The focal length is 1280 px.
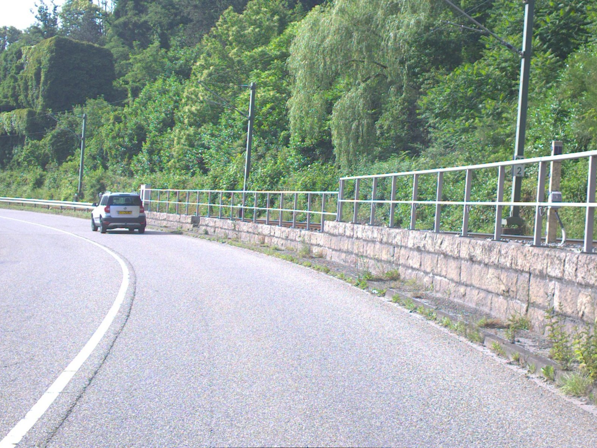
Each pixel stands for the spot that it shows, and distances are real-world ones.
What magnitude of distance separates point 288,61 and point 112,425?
7022 cm

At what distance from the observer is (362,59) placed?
62.7 m

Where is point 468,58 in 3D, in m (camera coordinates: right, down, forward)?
(7.84, -7.59, 59.01)

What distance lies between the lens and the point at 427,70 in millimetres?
59206

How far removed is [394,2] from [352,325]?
1912 inches

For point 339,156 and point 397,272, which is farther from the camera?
point 339,156

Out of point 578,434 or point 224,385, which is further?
point 224,385

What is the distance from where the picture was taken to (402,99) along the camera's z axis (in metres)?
59.9

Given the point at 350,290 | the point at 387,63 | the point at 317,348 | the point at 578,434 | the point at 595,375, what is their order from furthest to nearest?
1. the point at 387,63
2. the point at 350,290
3. the point at 317,348
4. the point at 595,375
5. the point at 578,434

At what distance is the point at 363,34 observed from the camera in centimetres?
6293

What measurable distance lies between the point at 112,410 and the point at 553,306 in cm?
616

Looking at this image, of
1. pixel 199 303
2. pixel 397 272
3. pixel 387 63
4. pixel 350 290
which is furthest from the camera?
pixel 387 63

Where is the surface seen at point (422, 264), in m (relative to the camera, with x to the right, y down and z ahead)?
(2.12, 0.69, 21.92)

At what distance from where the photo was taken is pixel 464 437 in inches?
323

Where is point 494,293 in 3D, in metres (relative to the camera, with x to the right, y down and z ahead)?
(2.56, 0.90, 16.70)

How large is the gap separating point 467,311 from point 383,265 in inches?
342

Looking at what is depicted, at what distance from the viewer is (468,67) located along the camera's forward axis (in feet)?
196

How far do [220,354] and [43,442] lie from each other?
15.9 ft

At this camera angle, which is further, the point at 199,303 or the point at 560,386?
the point at 199,303

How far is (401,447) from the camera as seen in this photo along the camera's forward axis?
7865 millimetres

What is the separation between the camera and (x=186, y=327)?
15104 mm

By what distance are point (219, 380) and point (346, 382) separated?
1.07 metres

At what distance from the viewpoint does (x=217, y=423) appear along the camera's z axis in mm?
8646
